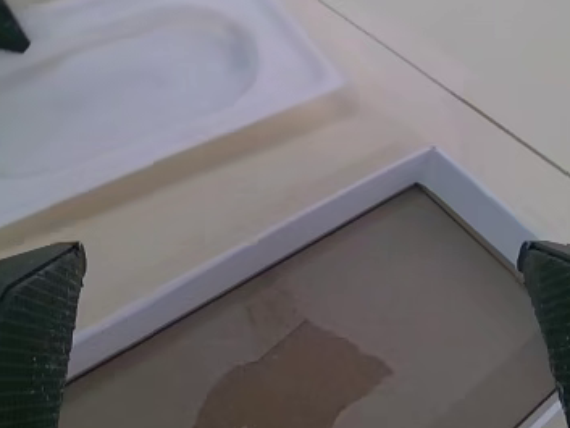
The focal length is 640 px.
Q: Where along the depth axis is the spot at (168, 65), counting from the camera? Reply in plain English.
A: Looking through the camera, the spot at (168, 65) is about 29.0 centimetres away.
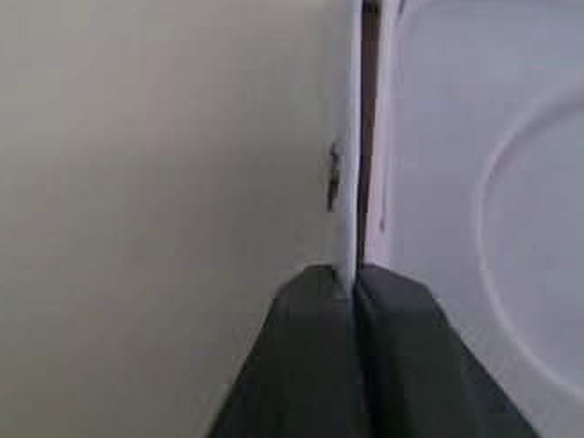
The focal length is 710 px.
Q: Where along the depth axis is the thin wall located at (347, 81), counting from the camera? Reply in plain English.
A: Looking through the camera, the thin wall located at (347, 81) is about 10.5 centimetres away.
